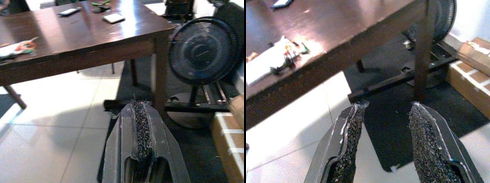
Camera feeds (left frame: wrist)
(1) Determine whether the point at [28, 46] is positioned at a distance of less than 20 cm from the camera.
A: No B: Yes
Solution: A: No
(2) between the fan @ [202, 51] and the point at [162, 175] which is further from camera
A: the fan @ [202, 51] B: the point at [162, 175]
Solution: A: the fan @ [202, 51]
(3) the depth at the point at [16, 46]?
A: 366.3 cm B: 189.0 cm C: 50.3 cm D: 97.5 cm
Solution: C: 50.3 cm
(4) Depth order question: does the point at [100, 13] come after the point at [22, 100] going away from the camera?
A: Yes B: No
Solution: B: No
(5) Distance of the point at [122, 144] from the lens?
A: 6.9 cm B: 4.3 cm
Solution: A: 6.9 cm
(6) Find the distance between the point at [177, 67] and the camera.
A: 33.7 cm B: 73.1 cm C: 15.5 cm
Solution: B: 73.1 cm
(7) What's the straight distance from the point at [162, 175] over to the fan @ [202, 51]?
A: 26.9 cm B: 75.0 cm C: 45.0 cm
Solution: B: 75.0 cm
